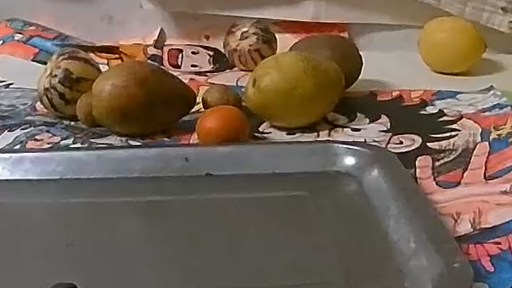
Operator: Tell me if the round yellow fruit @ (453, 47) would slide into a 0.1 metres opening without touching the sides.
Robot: Yes.
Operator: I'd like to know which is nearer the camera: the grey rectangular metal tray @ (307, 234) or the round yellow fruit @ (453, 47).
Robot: The grey rectangular metal tray.
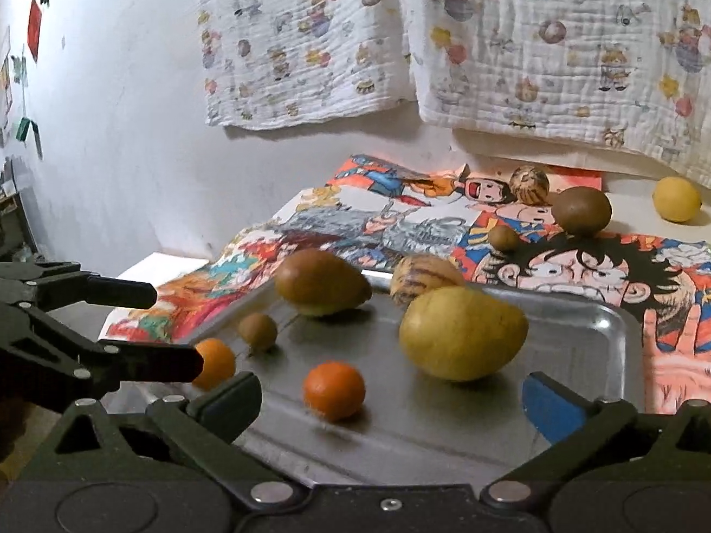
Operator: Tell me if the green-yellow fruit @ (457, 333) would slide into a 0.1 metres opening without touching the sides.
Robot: Yes.
